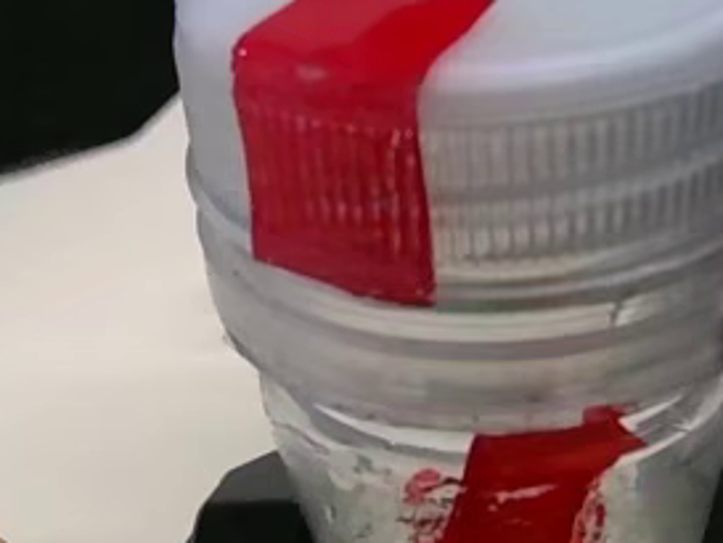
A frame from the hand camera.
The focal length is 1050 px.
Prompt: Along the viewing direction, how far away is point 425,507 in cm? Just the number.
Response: 6.1

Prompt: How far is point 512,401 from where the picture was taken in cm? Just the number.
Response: 5.6

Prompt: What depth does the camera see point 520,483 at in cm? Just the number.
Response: 5.8

